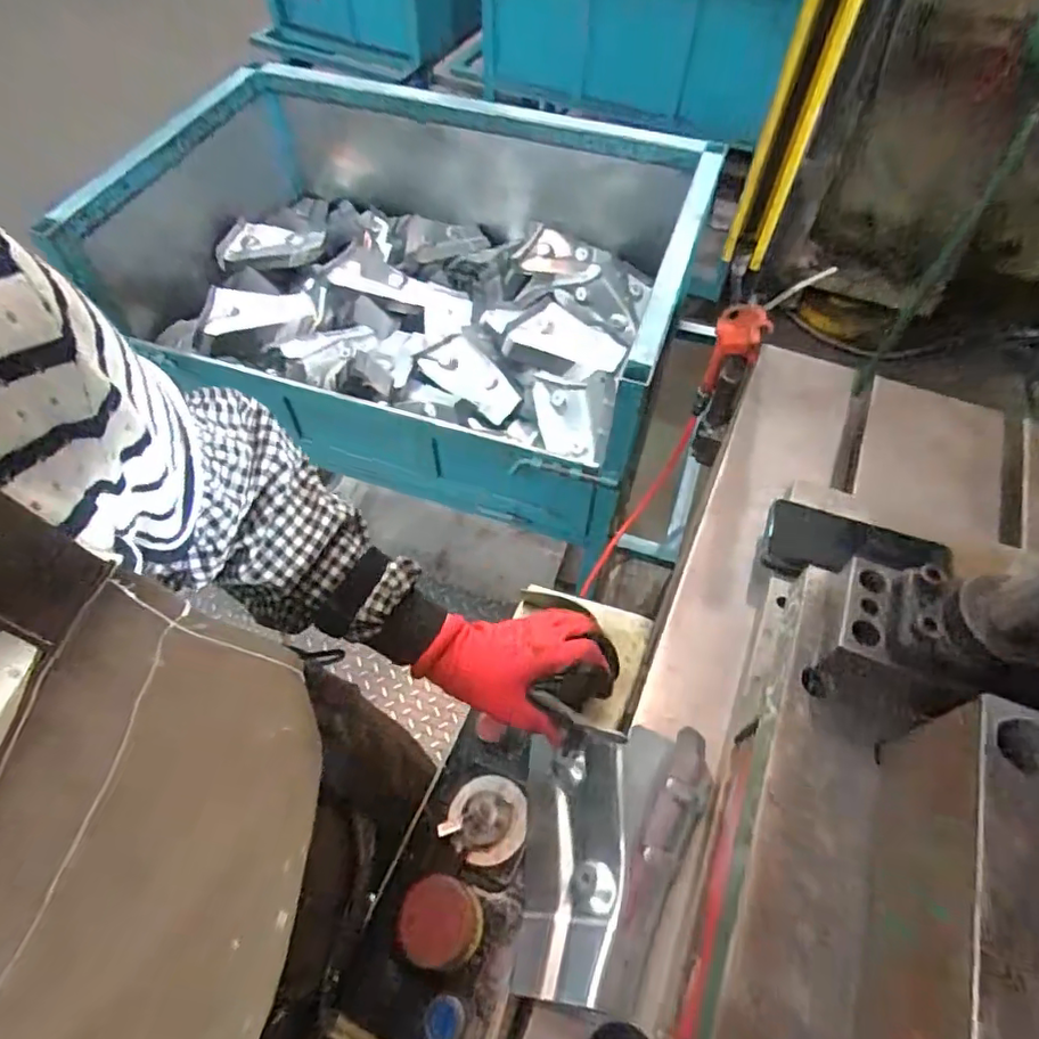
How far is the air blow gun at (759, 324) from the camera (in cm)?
85.6
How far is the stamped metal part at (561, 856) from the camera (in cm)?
47.5
